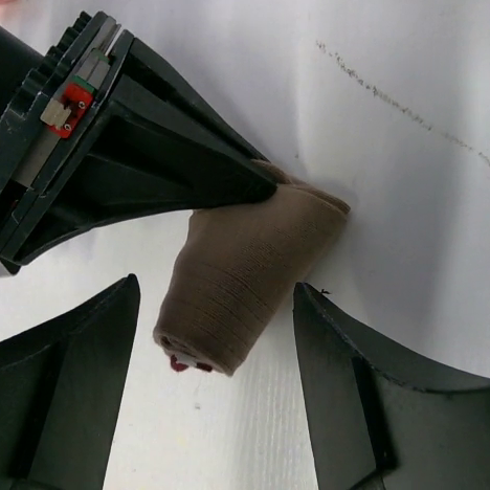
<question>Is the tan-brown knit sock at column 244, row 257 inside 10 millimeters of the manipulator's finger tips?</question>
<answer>No</answer>
